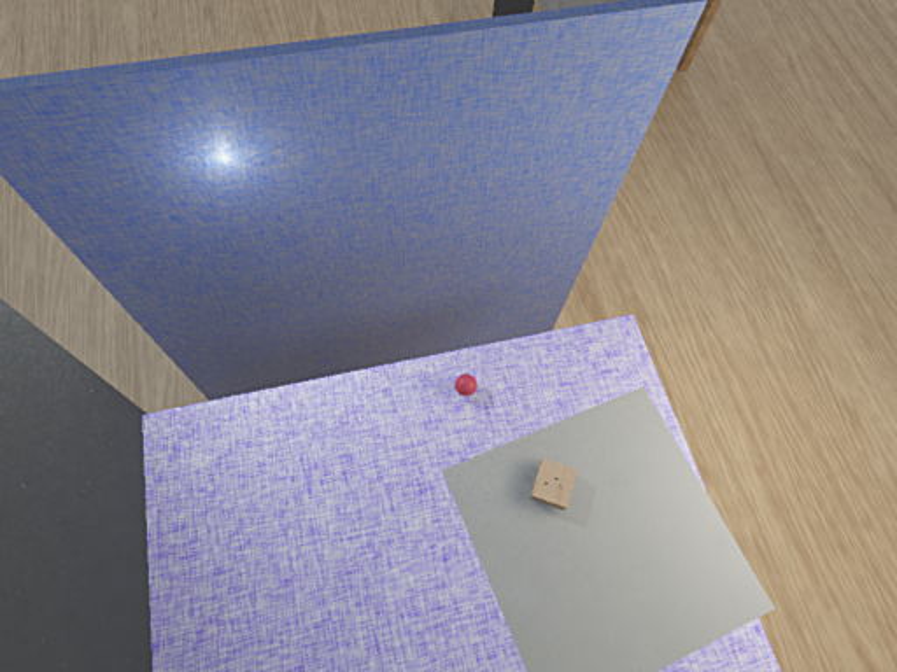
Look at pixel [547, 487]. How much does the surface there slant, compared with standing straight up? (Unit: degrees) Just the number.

89

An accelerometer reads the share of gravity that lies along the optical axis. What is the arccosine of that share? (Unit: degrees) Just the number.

25

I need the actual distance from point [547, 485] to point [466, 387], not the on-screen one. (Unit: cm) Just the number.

22.3

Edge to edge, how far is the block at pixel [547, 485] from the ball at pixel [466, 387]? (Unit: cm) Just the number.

17.0

